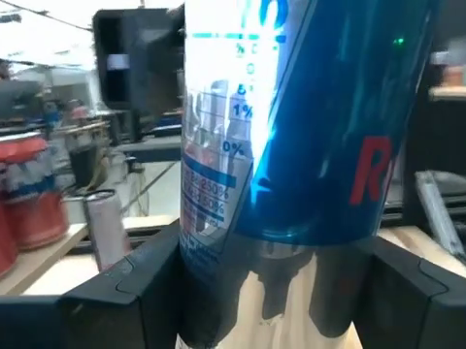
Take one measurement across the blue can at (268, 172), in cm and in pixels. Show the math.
True span ≈ 4.7 cm
Edges: (183, 171), (389, 175)
Apparent span = √((389 − 183)² + (175 − 171)²) = 206 px
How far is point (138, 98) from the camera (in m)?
0.18
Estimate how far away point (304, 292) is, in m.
0.07
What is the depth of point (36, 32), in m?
3.90
